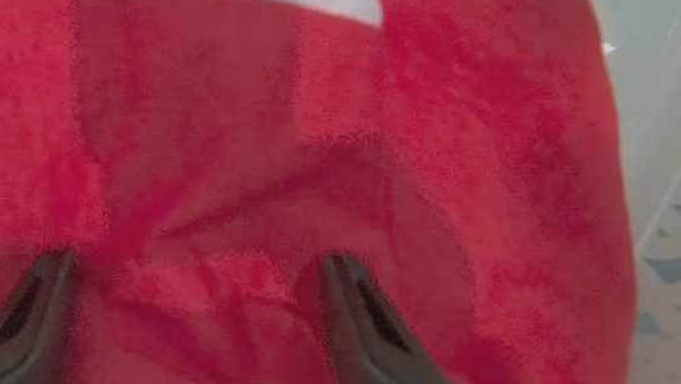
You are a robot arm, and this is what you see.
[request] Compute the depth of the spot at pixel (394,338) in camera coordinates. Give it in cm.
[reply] The depth is 9.2 cm.
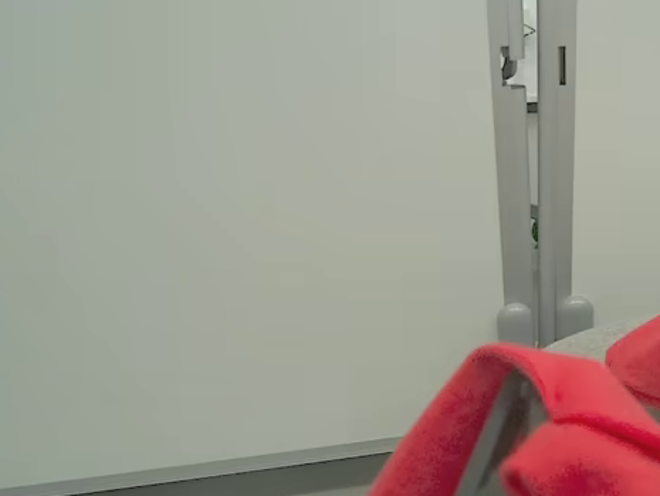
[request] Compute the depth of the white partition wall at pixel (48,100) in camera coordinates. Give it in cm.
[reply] The depth is 70.2 cm.
